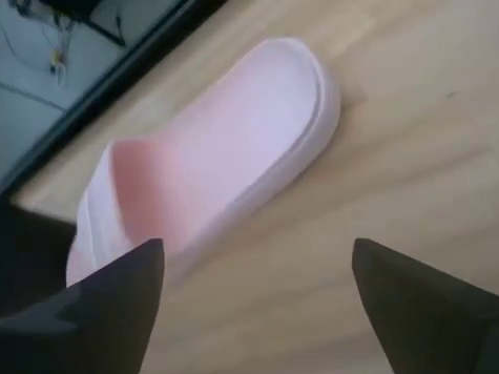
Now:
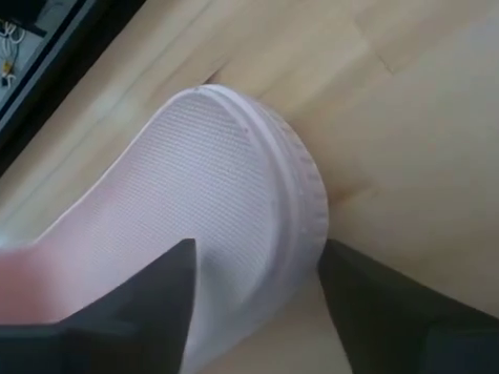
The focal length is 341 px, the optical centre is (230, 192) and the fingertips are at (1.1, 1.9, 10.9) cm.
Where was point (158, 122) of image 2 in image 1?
[249, 57]
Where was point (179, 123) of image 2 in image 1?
[263, 56]
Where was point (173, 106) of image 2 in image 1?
[261, 48]
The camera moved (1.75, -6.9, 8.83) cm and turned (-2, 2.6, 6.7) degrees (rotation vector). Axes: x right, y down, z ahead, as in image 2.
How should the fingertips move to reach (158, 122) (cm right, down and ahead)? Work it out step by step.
Match in image 1: (249, 57)
Lens distortion: small
Corrected for the turn = (249, 57) rotated by (2, -2.6, -6.7) degrees = (217, 43)
Shift in y = 43 − 122 = -79 px
Pixels from centre = 43 − 192 = -149 px
Depth = (focal length × move down − pixels from centre × move ahead) / shift = (341 × (-6.9) − (-149) × 8.83) / (-79) = (-2352.9 − (-1315.67)) / (-79) = -1037.23 / (-79) = 13.1 cm
Right of the camera = (x − centre x) × depth / focal length = (158 − 230) × 13.1 / 341 = -2.8 cm
Down from the camera = (y − centre y) × depth / focal length = (122 − 192) × 13.1 / 341 = -2.7 cm
From the fingertips = (right, down, depth) − fingertips = (-2.8, -2.7, 13.1) − (1.1, 1.9, 10.9) = (-3.9, -4.6, 2.2) cm
Between the fingers? no
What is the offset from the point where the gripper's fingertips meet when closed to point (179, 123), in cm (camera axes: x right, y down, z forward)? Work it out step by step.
Match in image 1: (263, 56)
Lens distortion: small
Corrected for the turn = (263, 56) rotated by (2, -2.6, -6.7) degrees = (231, 40)
Shift in y = 40 − 123 = -83 px
Pixels from centre = 40 − 192 = -152 px
Depth = (focal length × move down − pixels from centre × move ahead) / shift = (341 × (-6.9) − (-152) × 8.83) / (-83) = (-2352.9 − (-1342.16)) / (-83) = -1010.74 / (-83) = 12.2 cm
Right of the camera = (x − centre x) × depth / focal length = (179 − 230) × 12.2 / 341 = -1.8 cm
Down from the camera = (y − centre y) × depth / focal length = (123 − 192) × 12.2 / 341 = -2.5 cm
From the fingertips = (right, down, depth) − fingertips = (-1.8, -2.5, 12.2) − (1.1, 1.9, 10.9) = (-2.9, -4.4, 1.3) cm
Between the fingers? no
